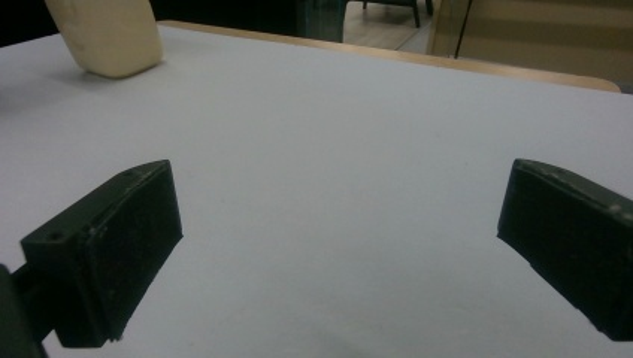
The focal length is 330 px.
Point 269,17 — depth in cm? 148.9 cm
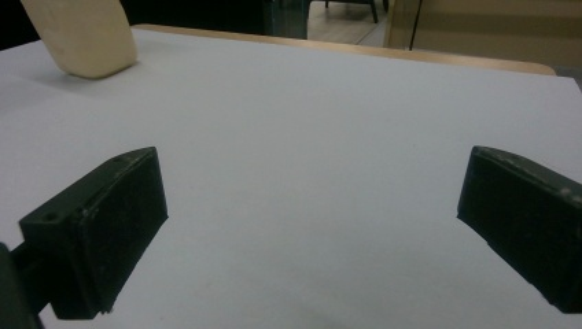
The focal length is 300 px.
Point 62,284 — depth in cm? 5.8 cm
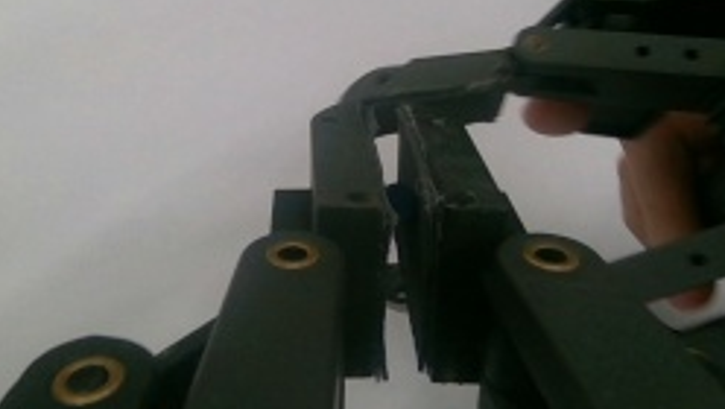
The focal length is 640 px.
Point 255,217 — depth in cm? 24.5 cm
